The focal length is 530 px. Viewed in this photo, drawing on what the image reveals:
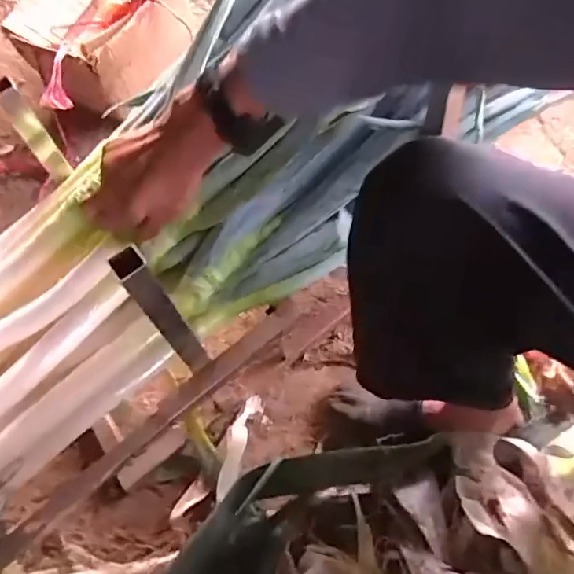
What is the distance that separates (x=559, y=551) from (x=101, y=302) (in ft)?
1.76

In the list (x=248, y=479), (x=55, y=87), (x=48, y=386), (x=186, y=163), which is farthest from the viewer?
(x=55, y=87)

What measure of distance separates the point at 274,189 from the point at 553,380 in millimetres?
357

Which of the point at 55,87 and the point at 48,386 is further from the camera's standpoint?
the point at 55,87

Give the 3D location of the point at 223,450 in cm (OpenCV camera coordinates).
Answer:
(-8.4, 21.4, 76.0)

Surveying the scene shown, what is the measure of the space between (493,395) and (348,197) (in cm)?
27.0

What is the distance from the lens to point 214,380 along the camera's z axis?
0.62 meters

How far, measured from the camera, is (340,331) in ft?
2.70

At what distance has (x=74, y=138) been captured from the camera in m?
1.01

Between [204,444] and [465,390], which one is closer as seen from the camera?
[465,390]

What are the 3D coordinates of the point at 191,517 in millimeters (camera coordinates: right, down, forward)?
(-119, 284, 722)

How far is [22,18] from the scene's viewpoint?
93.8 centimetres

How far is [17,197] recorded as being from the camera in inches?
39.09

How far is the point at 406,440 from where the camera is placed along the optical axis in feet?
2.27

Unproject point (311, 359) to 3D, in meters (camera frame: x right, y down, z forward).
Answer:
(0.038, 0.101, 0.810)

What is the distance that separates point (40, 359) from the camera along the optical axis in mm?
570

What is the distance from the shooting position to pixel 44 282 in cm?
59.3

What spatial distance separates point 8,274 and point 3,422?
0.15 meters

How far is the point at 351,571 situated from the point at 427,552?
0.08 m

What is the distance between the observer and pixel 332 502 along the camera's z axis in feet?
2.36

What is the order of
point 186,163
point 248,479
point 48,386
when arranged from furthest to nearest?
point 248,479 → point 48,386 → point 186,163

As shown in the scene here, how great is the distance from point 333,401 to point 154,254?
339 mm

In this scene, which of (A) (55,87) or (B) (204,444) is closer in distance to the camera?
(B) (204,444)
